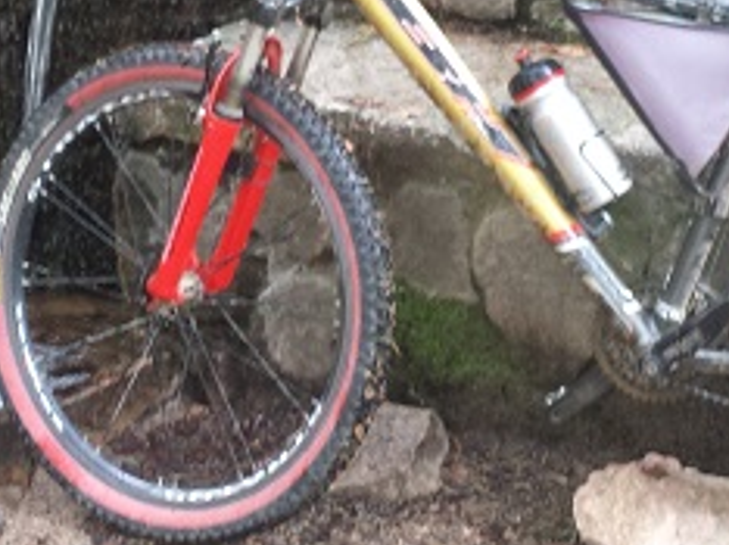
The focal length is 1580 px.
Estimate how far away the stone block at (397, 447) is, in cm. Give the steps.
Edge pixels: (329, 487), (442, 486)
Actual size ≈ 22.1 cm
Size in pixels = √((442 - 329)² + (487 - 486)²) = 113 px
Depth = focal length × actual size / size in pixels = 1580 × 22.1 / 113 = 309.0 cm
